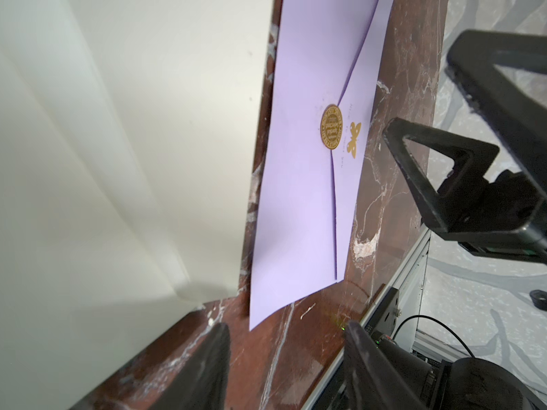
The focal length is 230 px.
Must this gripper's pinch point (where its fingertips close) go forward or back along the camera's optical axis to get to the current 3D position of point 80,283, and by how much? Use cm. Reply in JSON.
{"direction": "back", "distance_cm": 2.3}

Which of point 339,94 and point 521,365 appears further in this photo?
point 521,365

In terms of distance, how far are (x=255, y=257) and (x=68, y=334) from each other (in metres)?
0.071

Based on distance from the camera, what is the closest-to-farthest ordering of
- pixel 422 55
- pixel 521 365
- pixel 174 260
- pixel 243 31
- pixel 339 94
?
pixel 243 31 < pixel 174 260 < pixel 339 94 < pixel 422 55 < pixel 521 365

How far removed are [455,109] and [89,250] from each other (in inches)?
20.08

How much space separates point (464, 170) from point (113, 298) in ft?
0.677

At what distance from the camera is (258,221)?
117mm

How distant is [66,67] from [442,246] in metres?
0.580

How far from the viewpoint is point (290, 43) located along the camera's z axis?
111 mm

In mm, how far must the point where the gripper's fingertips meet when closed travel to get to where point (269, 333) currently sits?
52

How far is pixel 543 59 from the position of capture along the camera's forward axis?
0.082m

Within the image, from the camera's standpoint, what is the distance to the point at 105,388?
0.083 metres

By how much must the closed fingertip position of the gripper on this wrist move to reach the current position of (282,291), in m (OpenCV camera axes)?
(0.000, 0.000, 0.046)

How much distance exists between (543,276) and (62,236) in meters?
0.598

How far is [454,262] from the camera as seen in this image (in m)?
0.451

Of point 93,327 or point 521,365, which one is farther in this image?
point 521,365

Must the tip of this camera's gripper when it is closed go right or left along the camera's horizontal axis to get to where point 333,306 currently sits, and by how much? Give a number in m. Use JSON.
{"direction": "right", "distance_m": 0.047}

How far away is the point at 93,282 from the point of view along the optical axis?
0.075 m

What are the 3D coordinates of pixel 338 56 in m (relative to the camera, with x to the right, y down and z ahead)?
(0.041, -0.087, 0.141)

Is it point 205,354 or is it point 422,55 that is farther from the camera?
point 422,55

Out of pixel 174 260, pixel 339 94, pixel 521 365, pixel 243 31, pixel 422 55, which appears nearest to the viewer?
pixel 243 31

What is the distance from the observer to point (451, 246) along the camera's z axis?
0.448 m

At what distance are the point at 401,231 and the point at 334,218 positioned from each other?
194mm

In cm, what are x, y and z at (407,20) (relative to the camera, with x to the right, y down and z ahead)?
(12.6, -16.2, 20.7)

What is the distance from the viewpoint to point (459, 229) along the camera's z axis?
0.467 ft

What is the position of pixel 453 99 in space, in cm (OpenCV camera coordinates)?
(31.1, -17.1, 37.7)

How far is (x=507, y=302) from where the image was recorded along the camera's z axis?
40.5 cm
